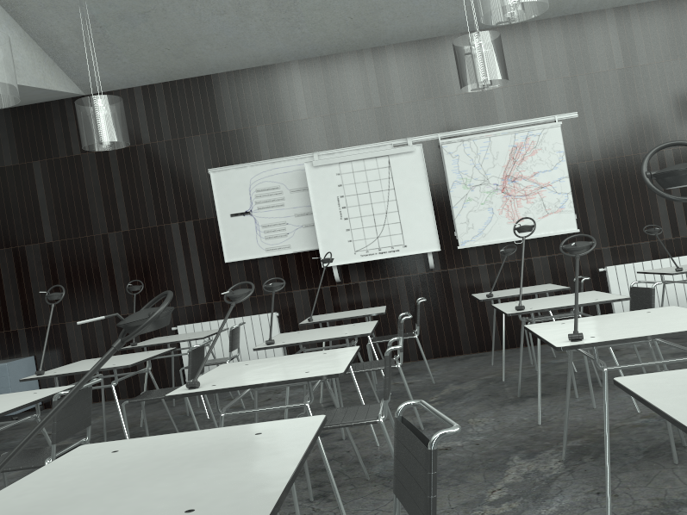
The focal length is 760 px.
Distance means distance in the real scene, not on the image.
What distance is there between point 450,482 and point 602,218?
4804 mm

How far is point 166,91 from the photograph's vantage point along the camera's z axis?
8064mm

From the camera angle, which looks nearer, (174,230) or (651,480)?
(651,480)

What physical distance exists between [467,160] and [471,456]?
4227 mm

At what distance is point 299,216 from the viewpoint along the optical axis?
7855 millimetres

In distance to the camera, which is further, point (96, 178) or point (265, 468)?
point (96, 178)

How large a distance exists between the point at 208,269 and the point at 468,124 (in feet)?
10.1

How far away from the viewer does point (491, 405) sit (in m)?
5.11

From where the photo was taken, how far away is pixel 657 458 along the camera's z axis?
135 inches

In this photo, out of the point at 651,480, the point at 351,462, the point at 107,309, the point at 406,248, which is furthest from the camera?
the point at 107,309

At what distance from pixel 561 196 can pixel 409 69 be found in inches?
79.4

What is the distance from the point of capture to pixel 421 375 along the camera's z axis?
6.79m

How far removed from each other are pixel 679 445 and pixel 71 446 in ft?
9.18

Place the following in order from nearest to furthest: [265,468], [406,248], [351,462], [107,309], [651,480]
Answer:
[265,468]
[651,480]
[351,462]
[406,248]
[107,309]

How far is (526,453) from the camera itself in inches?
151

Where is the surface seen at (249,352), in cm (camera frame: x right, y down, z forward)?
(-96, 98, 786)

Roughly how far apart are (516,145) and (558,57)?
1036 millimetres

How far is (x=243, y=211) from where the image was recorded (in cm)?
791

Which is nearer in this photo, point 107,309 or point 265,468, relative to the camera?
point 265,468

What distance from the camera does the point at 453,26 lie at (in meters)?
7.69

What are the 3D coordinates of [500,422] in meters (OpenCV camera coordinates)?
(0.94, 0.99, 4.58)

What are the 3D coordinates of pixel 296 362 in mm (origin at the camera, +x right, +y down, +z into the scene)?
(-209, 470, 3442)

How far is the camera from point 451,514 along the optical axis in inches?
122
